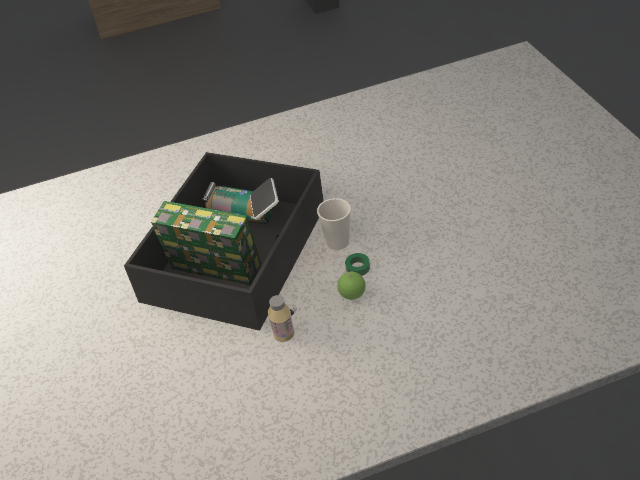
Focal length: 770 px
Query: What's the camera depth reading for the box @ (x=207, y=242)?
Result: 1.66 m
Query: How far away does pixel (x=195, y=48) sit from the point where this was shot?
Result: 4.13 m
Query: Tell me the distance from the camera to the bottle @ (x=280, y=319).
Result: 1.56 m
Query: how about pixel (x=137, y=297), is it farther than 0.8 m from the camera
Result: yes
